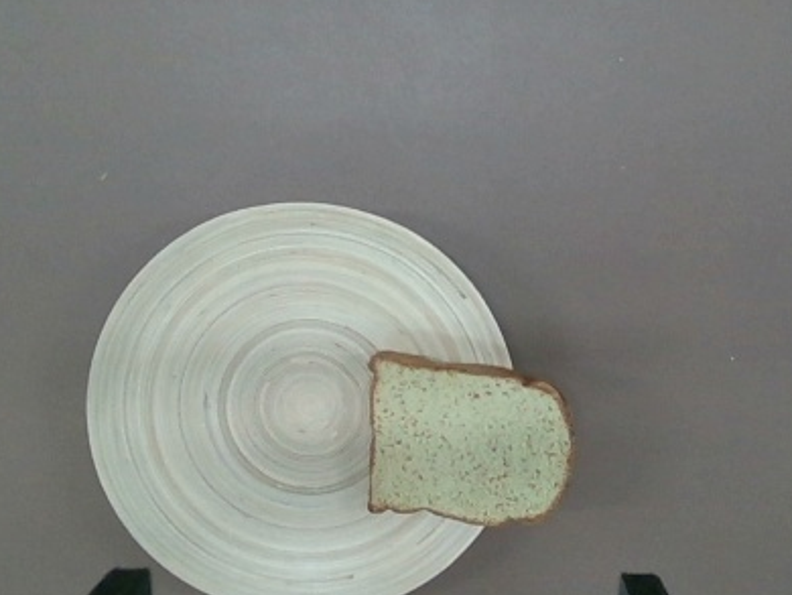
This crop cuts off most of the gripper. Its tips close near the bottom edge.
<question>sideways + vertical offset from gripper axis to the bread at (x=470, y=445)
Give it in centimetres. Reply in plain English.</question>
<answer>Aligning the claw with the bread at (x=470, y=445) in the tool frame takes 3.1 cm right and 7.6 cm down.</answer>
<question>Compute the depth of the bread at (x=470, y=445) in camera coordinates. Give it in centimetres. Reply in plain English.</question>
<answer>The bread at (x=470, y=445) has a depth from the camera of 53.7 cm.</answer>
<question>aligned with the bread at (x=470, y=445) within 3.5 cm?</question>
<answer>No.</answer>
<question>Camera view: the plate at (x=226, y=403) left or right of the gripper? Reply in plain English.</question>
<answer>With respect to the fingers, the plate at (x=226, y=403) is located on the left.</answer>
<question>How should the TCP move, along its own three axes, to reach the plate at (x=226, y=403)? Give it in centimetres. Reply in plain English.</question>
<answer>The TCP reaches the plate at (x=226, y=403) after a tool-frame translation of 14.3 cm left, 5.4 cm down and 39.8 cm forward.</answer>
